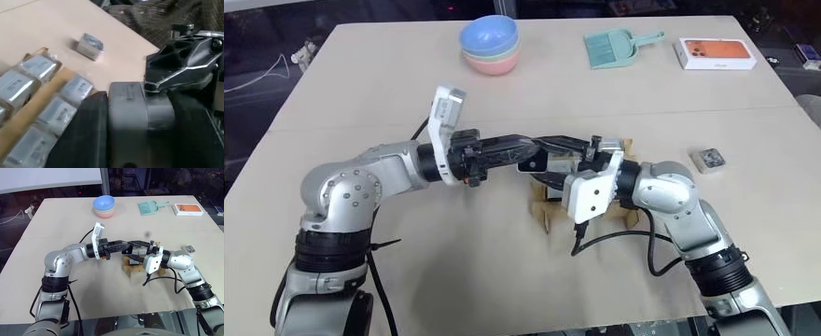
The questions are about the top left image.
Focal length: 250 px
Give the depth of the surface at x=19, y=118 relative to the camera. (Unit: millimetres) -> Somewhere near 197 mm.
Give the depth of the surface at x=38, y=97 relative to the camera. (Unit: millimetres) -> Somewhere near 224 mm.
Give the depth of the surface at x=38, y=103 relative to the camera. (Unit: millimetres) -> Somewhere near 218 mm.
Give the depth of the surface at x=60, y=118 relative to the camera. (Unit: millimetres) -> Somewhere near 202 mm.
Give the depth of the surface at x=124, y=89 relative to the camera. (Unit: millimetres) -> Somewhere near 95 mm.
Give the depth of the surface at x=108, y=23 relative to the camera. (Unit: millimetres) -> Somewhere near 638 mm.
